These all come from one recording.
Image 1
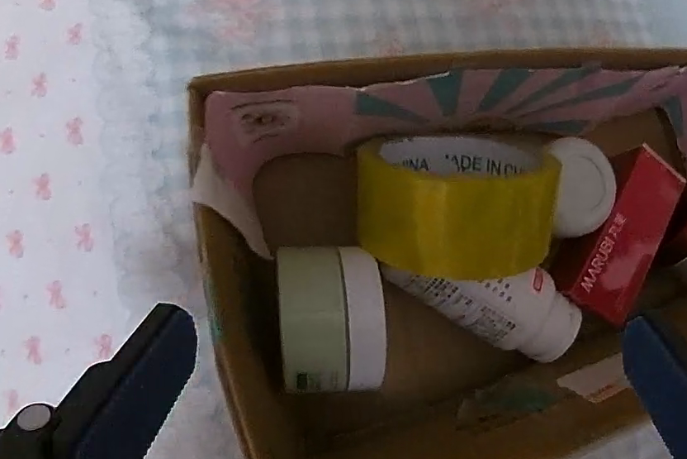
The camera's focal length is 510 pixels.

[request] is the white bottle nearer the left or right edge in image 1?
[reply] right
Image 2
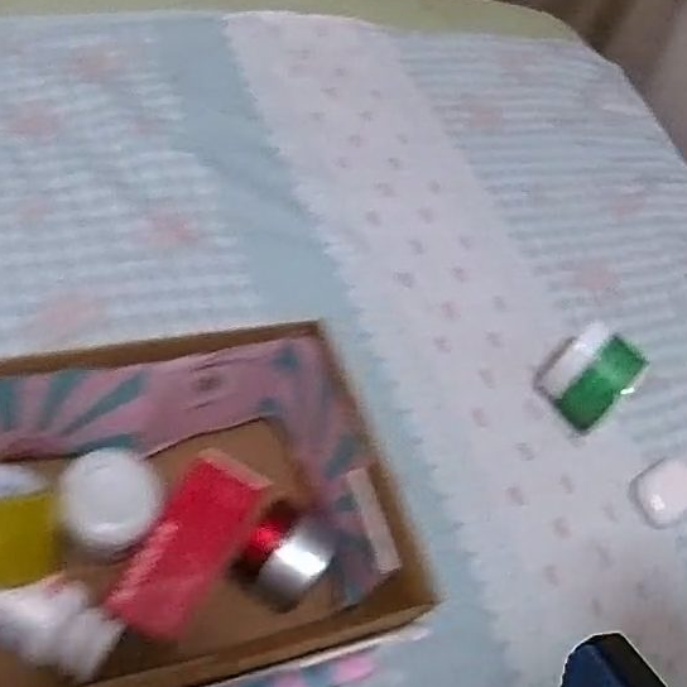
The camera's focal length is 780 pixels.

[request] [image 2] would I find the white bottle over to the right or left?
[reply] left
